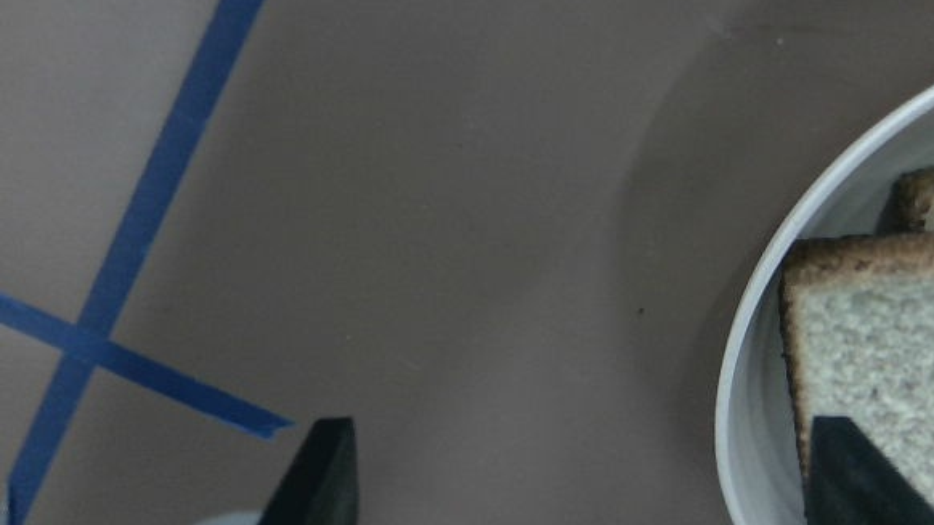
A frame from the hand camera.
**gripper to the bread at column 923, row 368 move?? left right up down fwd back
Answer in a sentence.**
Go 8.5 cm to the right, 0.8 cm up and 2.0 cm forward.

